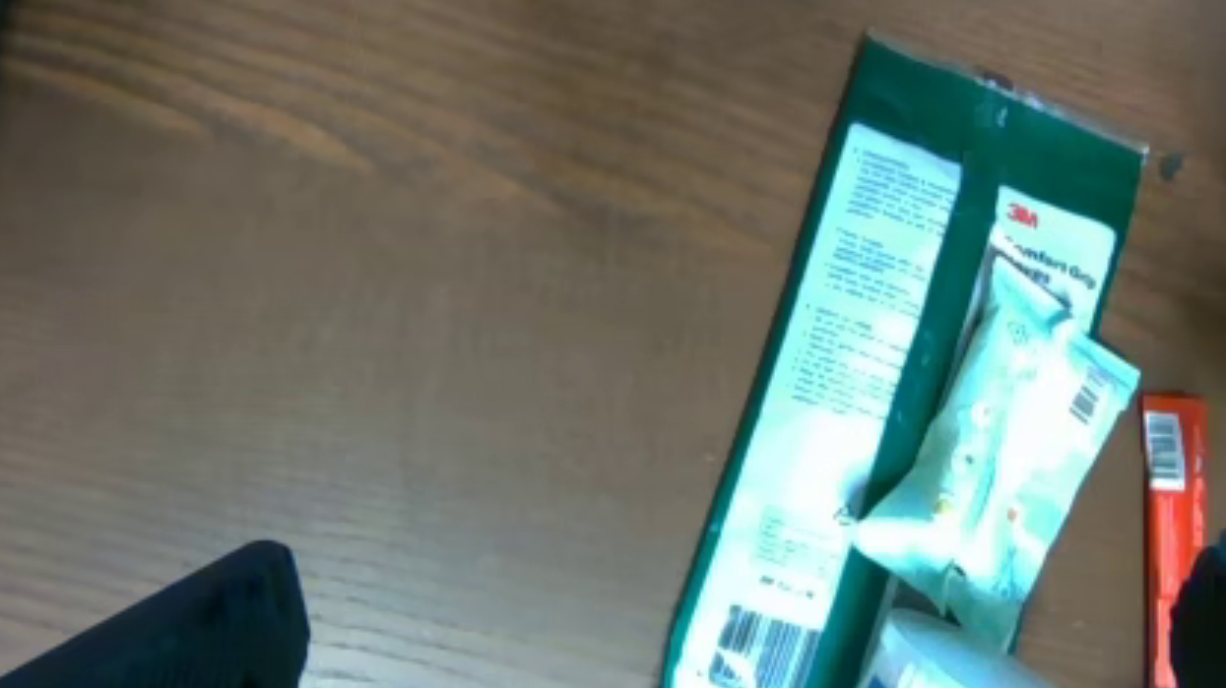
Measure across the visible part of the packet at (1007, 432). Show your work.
Actual span ~ 12.8 cm
Edges: (931, 597), (1066, 308)
Span in pixels = sqrt((1066 - 931)**2 + (597 - 308)**2) = 319 px
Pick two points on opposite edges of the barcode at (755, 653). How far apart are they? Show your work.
Actual span ~ 3.5 cm
Edges: (720, 643), (807, 670)
Span in pixels = sqrt((807 - 720)**2 + (670 - 643)**2) = 91 px
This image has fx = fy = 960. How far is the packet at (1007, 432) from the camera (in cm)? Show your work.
Depth = focal length * actual span / span in pixels = 960 * 12.8 / 319 = 38.5 cm
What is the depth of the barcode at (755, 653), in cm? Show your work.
Depth = focal length * actual span / span in pixels = 960 * 3.5 / 91 = 36.9 cm
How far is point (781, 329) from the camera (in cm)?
38.5
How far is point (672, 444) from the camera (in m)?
0.375
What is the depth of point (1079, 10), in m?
0.445
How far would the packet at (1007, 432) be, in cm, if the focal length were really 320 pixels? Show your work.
Depth = focal length * actual span / span in pixels = 320 * 12.8 / 319 = 12.8 cm
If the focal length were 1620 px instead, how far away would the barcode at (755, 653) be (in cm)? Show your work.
Depth = focal length * actual span / span in pixels = 1620 * 3.5 / 91 = 62.3 cm
